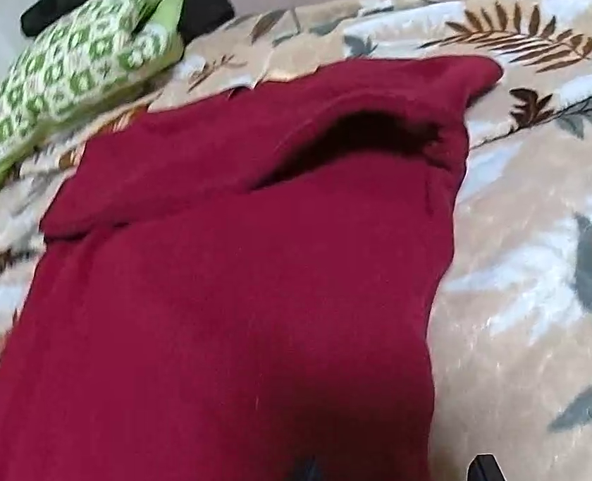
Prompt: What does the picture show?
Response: A dark red piece of fabric with its top edge folded over lies on a beige leaf-patterned blanket, with a green and white patterned item in the top left corner.

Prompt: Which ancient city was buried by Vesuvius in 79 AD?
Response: Pompeii was buried by the eruption of Mount Vesuvius in 79 AD.

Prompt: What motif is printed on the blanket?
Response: Leaves

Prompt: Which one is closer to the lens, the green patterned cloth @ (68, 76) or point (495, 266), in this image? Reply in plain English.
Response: The nearer one is point (495, 266).

